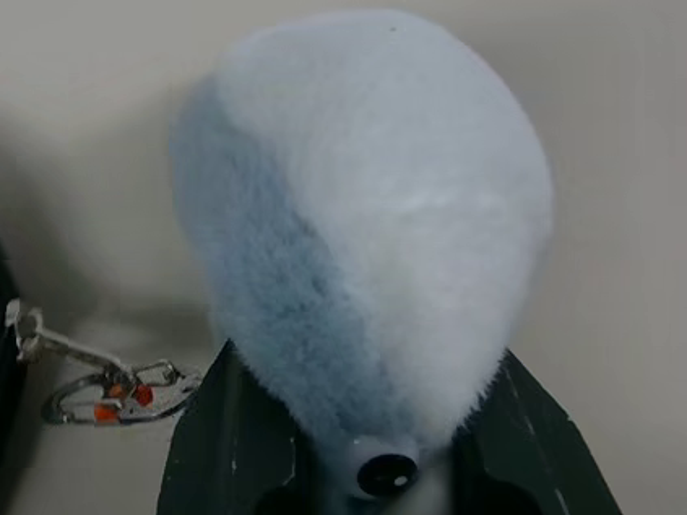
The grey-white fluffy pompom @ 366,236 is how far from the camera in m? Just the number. 0.062
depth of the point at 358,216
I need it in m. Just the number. 0.062
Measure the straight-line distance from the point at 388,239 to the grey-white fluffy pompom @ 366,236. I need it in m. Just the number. 0.002
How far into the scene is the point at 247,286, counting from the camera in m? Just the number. 0.067
